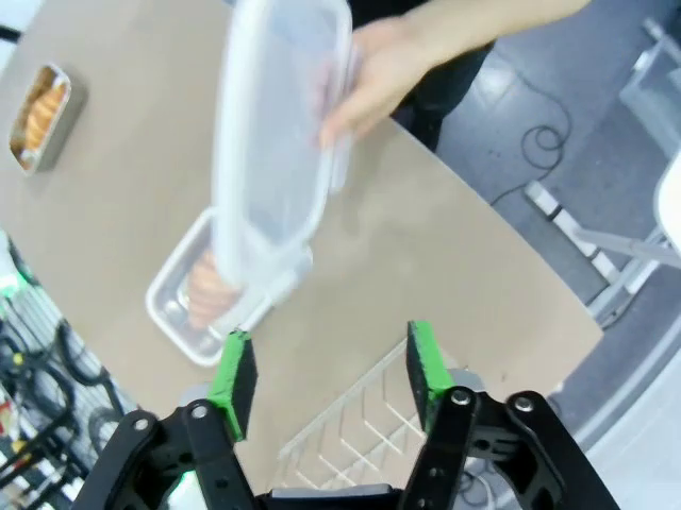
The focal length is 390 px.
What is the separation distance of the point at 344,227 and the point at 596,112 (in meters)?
1.29

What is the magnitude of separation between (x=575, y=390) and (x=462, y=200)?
1.26m

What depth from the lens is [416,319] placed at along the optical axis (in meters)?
0.46

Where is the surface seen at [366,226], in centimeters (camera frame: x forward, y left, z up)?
(46.8, -2.7, 4.1)

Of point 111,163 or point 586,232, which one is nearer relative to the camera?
point 111,163

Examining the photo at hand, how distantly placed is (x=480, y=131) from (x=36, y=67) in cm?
138.5

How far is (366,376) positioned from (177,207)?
363mm

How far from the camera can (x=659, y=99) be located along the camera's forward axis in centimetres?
108.8

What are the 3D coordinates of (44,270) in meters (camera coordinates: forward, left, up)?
(0.608, 0.602, -0.020)

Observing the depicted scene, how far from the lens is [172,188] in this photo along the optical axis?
53.5 centimetres

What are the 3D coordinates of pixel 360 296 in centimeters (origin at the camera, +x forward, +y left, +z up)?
(47.5, -1.9, -4.5)

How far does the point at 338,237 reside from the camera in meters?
0.48

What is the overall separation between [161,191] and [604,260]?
1.39 metres

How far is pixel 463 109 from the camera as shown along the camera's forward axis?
50.16 inches

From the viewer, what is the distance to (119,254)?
561 mm

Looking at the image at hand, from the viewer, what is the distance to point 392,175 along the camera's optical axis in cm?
45.7

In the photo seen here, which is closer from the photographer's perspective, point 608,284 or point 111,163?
point 111,163

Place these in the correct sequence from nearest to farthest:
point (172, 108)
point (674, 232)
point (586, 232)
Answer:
point (674, 232) < point (172, 108) < point (586, 232)

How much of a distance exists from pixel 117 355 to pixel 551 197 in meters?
1.37

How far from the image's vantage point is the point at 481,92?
1257mm

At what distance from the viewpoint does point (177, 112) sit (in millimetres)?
532

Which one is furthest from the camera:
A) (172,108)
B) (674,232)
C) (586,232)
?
(586,232)

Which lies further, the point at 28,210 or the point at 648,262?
the point at 648,262
